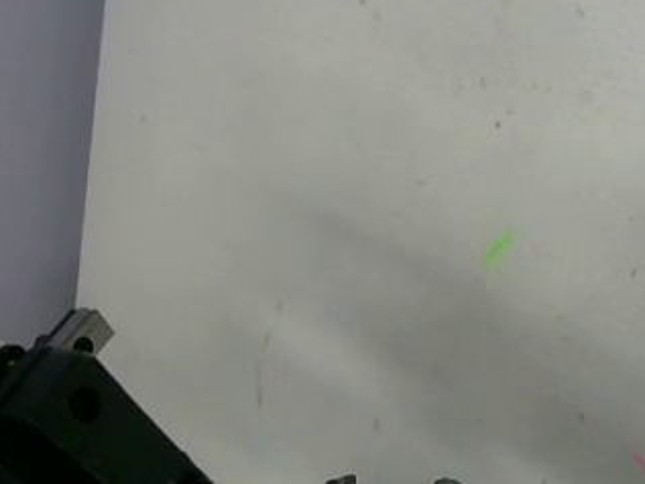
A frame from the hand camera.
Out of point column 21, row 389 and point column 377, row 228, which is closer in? Point column 21, row 389.
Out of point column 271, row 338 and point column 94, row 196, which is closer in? Point column 271, row 338.
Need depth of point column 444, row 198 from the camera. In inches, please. 12.9 in.
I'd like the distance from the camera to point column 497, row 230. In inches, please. 12.0 in.
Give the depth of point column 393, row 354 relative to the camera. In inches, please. 13.8 in.
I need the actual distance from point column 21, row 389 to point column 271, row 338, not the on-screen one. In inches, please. 10.0 in.
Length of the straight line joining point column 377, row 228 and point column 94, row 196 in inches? 12.5 in.
